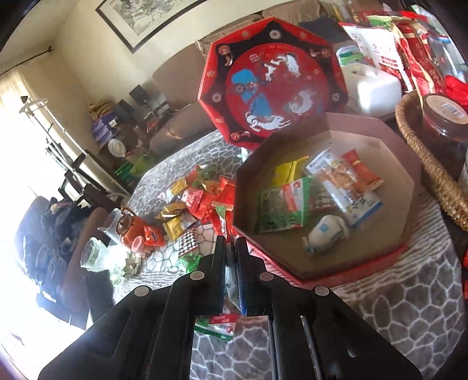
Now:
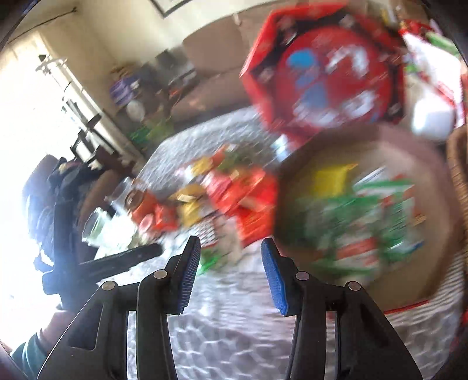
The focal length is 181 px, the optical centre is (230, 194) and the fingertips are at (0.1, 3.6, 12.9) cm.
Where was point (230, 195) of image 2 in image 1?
[204, 204]
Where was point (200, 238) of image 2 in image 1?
[183, 246]
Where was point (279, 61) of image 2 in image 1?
[225, 82]
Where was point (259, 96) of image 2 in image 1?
[215, 116]
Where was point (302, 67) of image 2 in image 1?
[244, 82]
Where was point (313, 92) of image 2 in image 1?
[258, 102]
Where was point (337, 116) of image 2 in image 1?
[284, 117]
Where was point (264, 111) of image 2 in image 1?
[221, 128]
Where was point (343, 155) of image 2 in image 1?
[298, 148]
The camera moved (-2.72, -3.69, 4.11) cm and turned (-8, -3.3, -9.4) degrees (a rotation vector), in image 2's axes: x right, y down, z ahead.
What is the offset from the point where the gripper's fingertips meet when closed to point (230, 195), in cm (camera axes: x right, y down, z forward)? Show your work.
Match in image 1: (204, 204)
Lens distortion: small
Corrected for the turn = (204, 204) rotated by (8, 3.3, 9.4) degrees = (215, 175)
Parallax in y = 175 − 195 = -20 px
Pixels from centre = 175 − 194 = -19 px
Depth = (focal length × move down − pixels from centre × move ahead) ÷ parallax = (181 × (-3.69) − (-19) × 4.11) ÷ (-20) = (-667.89 − (-78.09)) ÷ (-20) = -589.8 ÷ (-20) = 29.5 cm
Right of the camera = (x − centre x) × depth ÷ focal length = (230 − 230) × 29.5 ÷ 181 = 0.0 cm
Down from the camera = (y − centre y) × depth ÷ focal length = (195 − 194) × 29.5 ÷ 181 = 0.2 cm
Offset = (right, down, depth) − fingertips = (0.0, 0.2, 29.5) − (0.1, 3.6, 12.9) = (-0.1, -3.4, 16.6) cm
Between the fingers? no
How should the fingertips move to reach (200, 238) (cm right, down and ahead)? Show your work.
Match in image 1: (183, 246)
Lens distortion: small
Corrected for the turn = (183, 246) rotated by (8, 3.3, 9.4) degrees = (190, 212)
Parallax in y = 212 − 238 = -26 px
Pixels from centre = 212 − 194 = 18 px
Depth = (focal length × move down − pixels from centre × move ahead) ÷ parallax = (181 × (-3.69) − 18 × 4.11) ÷ (-26) = (-667.89 − 73.98) ÷ (-26) = -741.87 ÷ (-26) = 28.5 cm
Right of the camera ≈ -4.8 cm
Down from the camera ≈ 7.2 cm
Offset = (right, down, depth) − fingertips = (-4.8, 7.2, 28.5) − (0.1, 3.6, 12.9) = (-4.9, 3.6, 15.6) cm
Between the fingers? no
